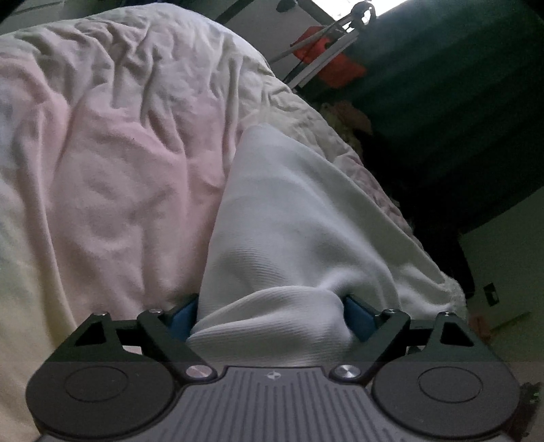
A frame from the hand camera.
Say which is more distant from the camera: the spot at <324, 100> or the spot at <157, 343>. The spot at <324, 100>.
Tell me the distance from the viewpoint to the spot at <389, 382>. 2.0in.
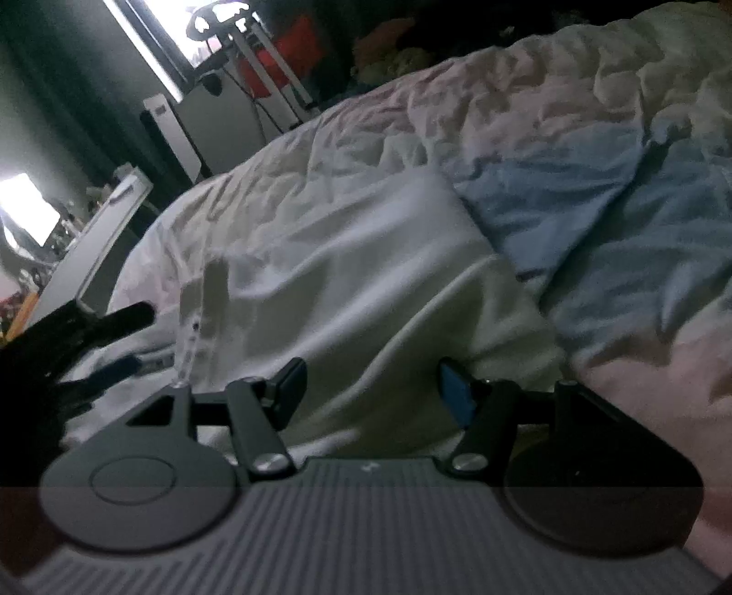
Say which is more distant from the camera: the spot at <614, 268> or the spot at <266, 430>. The spot at <614, 268>.
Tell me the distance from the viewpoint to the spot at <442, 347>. 6.1in.
